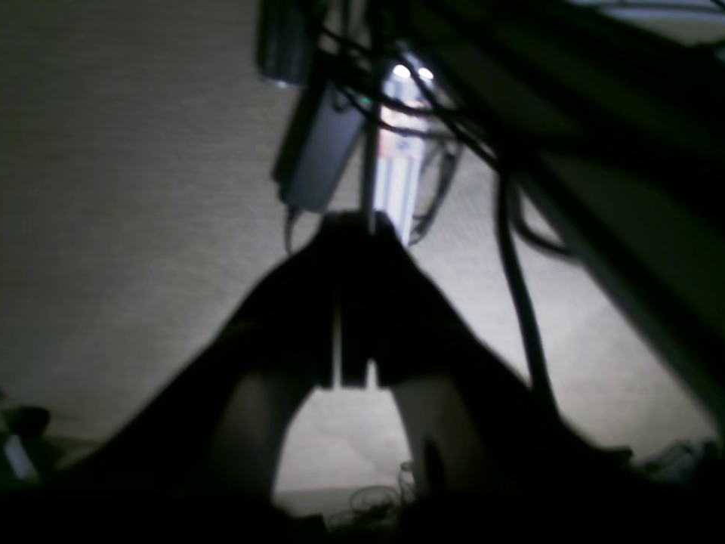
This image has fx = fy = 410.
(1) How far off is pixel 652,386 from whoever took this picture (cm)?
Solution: 117.0
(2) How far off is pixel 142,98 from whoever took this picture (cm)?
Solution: 60.7
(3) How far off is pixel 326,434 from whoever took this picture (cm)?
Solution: 118.8
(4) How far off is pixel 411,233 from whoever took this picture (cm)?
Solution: 76.9
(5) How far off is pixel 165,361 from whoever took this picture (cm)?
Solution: 97.3
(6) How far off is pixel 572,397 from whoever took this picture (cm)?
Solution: 117.6
